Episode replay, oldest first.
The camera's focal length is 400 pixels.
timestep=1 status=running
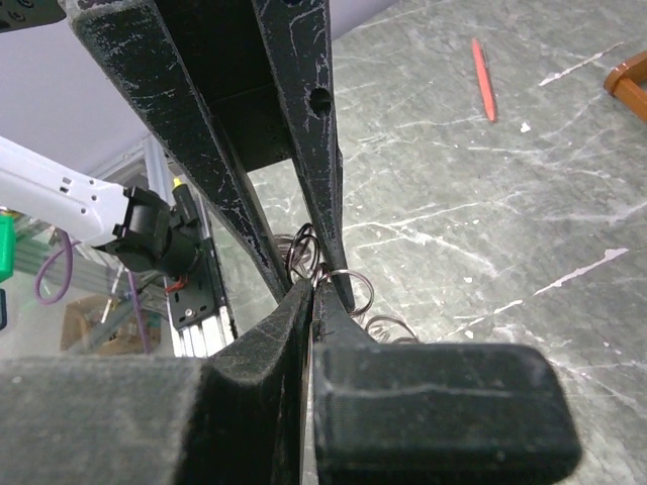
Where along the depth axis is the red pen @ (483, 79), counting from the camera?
around 20.6in
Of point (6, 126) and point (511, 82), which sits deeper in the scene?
point (6, 126)
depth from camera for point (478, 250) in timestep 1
around 17.5in
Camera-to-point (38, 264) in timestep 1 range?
around 28.8in
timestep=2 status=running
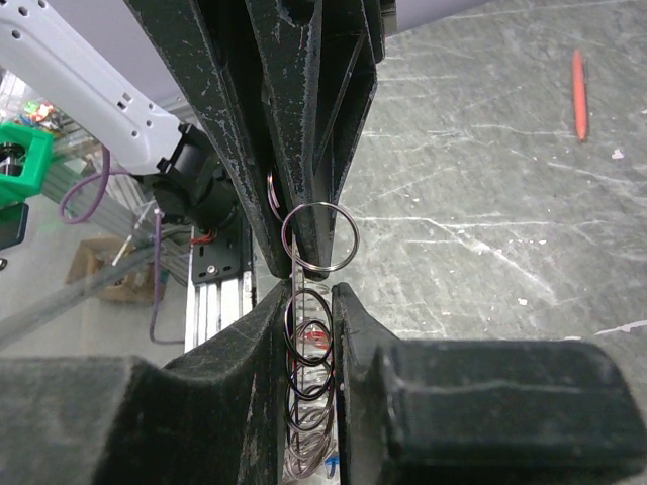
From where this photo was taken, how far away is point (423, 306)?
around 16.5in
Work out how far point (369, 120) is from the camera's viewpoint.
around 22.0in
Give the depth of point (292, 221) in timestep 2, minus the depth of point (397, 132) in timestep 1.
-16.1in
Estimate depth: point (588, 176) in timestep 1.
around 17.0in
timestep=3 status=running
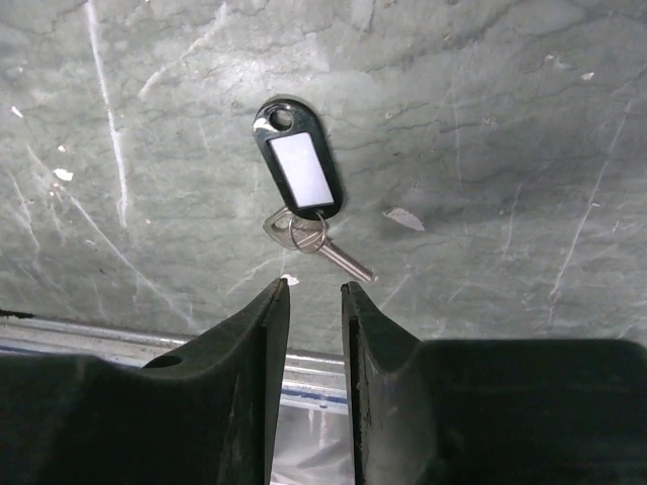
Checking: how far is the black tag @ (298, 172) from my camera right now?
around 5.4in
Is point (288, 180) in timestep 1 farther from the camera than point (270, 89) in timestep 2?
yes
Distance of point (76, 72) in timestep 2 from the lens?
around 13.0in
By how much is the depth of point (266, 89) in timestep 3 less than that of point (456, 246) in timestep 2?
12.6in
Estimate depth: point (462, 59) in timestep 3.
around 4.0in
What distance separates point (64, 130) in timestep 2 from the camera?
around 29.7in
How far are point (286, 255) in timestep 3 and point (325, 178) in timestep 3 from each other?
around 2.1in
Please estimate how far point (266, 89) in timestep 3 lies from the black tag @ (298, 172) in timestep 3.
around 1.2in
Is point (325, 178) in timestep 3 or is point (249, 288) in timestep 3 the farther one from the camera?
point (249, 288) in timestep 3
